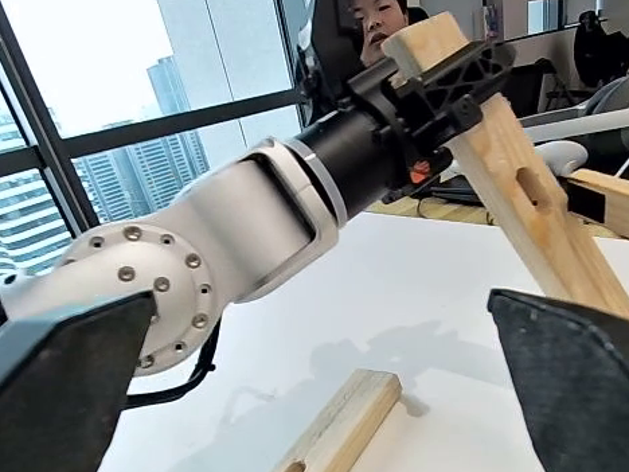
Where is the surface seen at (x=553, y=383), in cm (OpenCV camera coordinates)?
(4.4, 2.7, 7.2)

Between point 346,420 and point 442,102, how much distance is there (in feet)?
0.647

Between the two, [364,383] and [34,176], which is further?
[34,176]

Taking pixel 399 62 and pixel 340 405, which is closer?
pixel 399 62

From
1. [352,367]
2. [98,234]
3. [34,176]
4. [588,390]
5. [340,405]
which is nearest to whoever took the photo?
[588,390]

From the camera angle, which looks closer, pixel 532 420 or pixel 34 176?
pixel 532 420

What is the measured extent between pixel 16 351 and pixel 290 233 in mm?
122

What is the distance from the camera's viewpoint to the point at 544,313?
0.250 feet

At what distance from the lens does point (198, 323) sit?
0.529ft

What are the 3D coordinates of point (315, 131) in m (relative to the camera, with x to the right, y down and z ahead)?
(0.000, -0.047, 0.191)

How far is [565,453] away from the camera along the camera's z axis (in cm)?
6.7

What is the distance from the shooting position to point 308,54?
199 millimetres

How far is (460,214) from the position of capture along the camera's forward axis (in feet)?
2.111

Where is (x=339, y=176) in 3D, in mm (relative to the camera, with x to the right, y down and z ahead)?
(11, -26, 183)

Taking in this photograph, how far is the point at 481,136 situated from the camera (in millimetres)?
215

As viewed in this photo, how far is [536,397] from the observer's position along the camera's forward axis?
0.077 m

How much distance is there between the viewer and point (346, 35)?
0.652 feet

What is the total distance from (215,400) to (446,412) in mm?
191

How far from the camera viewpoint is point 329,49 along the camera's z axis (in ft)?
0.640

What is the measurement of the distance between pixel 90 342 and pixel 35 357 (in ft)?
0.040

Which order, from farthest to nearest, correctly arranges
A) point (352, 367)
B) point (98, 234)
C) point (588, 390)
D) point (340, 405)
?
point (352, 367), point (340, 405), point (98, 234), point (588, 390)

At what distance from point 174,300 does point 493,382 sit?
247mm

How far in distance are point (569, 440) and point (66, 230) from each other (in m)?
1.642
